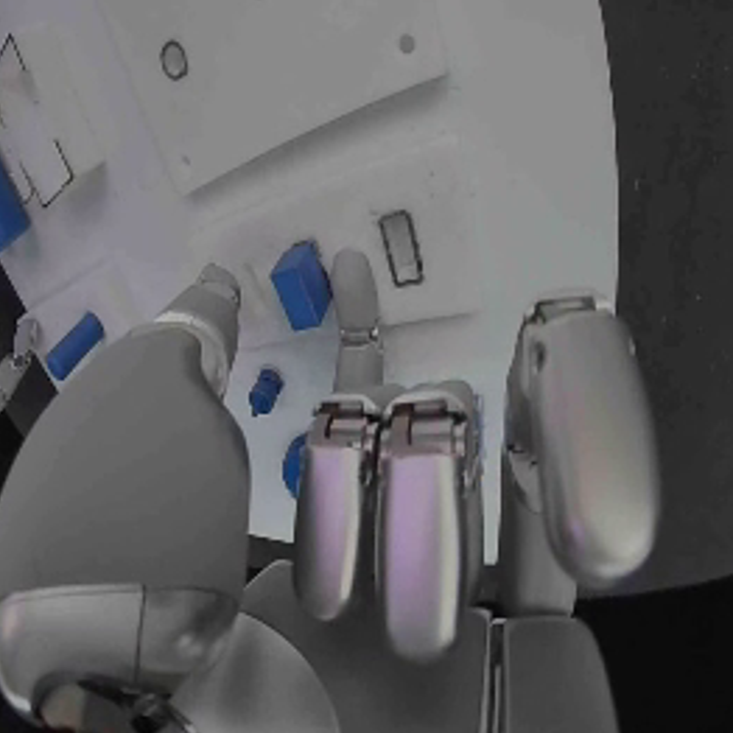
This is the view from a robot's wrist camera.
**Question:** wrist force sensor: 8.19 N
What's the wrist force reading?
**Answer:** The wrist force sensor reads 8.19 N.

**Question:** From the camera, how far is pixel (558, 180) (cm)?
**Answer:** ~11.3 cm.

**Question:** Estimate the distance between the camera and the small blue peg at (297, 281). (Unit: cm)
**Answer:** ~12.7 cm.

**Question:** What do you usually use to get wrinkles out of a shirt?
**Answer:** An iron

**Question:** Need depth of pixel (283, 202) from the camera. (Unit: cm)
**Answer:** ~13.0 cm.

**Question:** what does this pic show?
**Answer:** A metallic robot hand over a white surface with pale boards and blue pieces on it.

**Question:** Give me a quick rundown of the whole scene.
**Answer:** A silvery-grey robot hand with several fingers is reaching over a white surface. Pale boards with outlined shapes sit on it, along with several blue pieces, including a block and a cylinder. The area to the right of the surface is dark.

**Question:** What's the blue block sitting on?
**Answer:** It's on a pale board, next to a dark-outlined rectangle.

